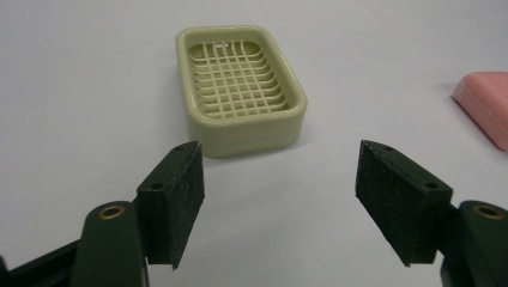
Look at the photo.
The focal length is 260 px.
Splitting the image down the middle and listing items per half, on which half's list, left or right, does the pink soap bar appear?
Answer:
Right
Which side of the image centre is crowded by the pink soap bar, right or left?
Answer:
Right
